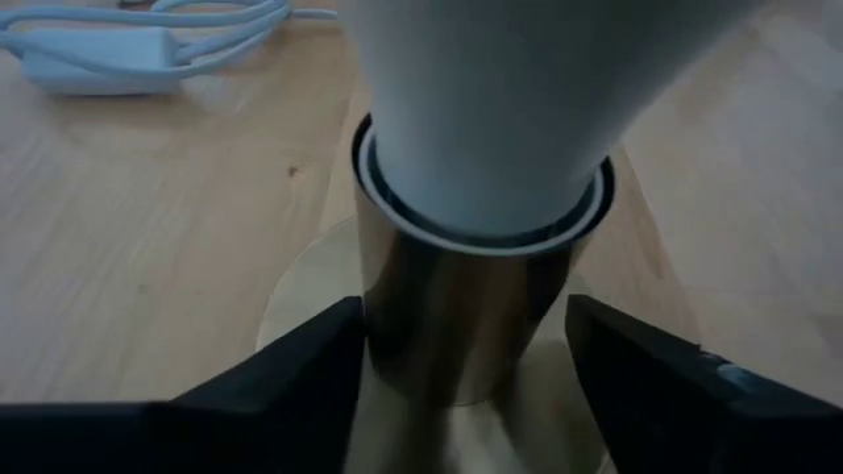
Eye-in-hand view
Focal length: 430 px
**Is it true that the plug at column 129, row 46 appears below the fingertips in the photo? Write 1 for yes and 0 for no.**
0

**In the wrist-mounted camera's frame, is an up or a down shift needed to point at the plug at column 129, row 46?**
up

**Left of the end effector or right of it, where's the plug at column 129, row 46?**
left

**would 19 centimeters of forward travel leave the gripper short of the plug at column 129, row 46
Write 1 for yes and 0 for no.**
0

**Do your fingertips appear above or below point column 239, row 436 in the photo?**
above

